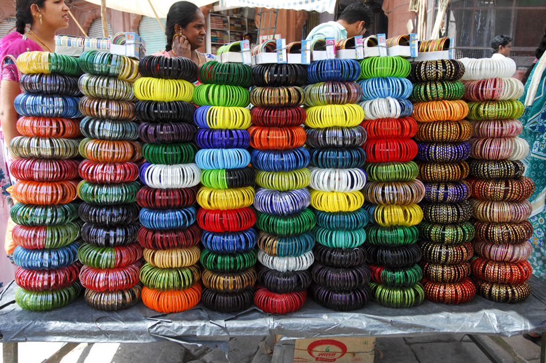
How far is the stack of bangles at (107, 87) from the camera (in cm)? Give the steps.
Edge pixels: (78, 83), (133, 92)
Physical size ~ 30.4 cm
Size in the image = sqrt((133 - 78)**2 + (92 - 83)**2) = 56 px
Focal length ~ 360 px
Distance from the camera = focal length * physical size / size in the image = 360 * 30.4 / 56 = 195.4 cm
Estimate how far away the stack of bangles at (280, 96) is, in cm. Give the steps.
Edge pixels: (249, 97), (304, 96)
Physical size ~ 30.6 cm
Size in the image = sqrt((304 - 249)**2 + (97 - 96)**2) = 55 px
Distance from the camera = focal length * physical size / size in the image = 360 * 30.6 / 55 = 200.3 cm
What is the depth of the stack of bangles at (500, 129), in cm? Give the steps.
Edge pixels: (473, 129), (523, 128)
Physical size ~ 30.3 cm
Size in the image = sqrt((523 - 473)**2 + (129 - 128)**2) = 50 px
Distance from the camera = focal length * physical size / size in the image = 360 * 30.3 / 50 = 218.2 cm
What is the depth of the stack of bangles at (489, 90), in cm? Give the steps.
Edge pixels: (464, 90), (523, 87)
Physical size ~ 35.2 cm
Size in the image = sqrt((523 - 464)**2 + (90 - 87)**2) = 59 px
Distance from the camera = focal length * physical size / size in the image = 360 * 35.2 / 59 = 214.8 cm
